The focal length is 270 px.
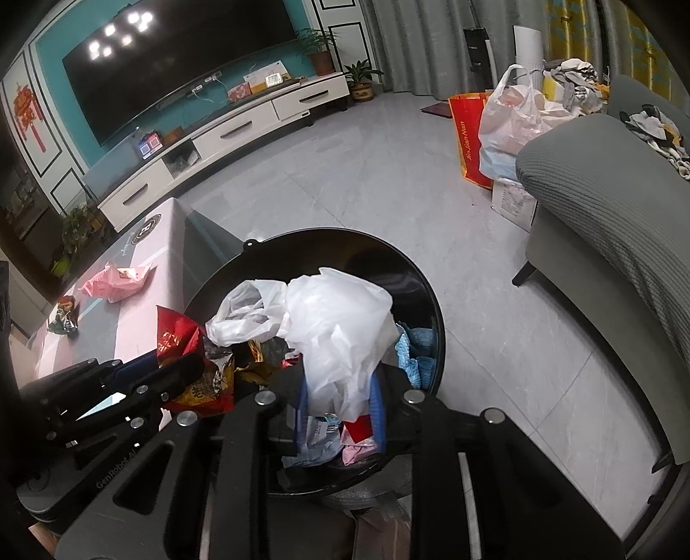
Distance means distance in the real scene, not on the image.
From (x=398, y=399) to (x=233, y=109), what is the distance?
6.347 ft

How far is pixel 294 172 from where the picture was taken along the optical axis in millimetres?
1284

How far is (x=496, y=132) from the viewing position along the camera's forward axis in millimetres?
577

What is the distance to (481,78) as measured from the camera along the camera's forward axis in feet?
3.406

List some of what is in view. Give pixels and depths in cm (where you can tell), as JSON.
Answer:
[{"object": "white TV cabinet", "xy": [242, 125], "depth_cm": 150.9}, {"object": "crumpled white plastic bag", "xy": [341, 319], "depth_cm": 9.8}, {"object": "small dark wrapper", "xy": [65, 319]}]

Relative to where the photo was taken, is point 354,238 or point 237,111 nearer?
point 354,238

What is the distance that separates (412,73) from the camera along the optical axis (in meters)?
1.702

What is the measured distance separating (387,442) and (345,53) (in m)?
2.579

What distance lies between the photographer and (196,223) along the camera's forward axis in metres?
0.513

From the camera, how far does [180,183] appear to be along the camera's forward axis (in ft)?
4.997

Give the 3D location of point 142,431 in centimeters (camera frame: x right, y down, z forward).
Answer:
(-7.7, 5.8, 6.8)

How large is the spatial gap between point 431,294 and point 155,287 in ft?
1.043

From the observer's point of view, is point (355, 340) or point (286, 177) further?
point (286, 177)

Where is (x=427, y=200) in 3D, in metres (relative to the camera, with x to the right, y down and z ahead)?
(0.312, -0.290, 0.903)

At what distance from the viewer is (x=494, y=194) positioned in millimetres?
750

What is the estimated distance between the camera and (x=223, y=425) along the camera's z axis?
6.6 centimetres

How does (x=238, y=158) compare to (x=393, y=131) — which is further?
(x=238, y=158)

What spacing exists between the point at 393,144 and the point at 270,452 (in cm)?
144.8
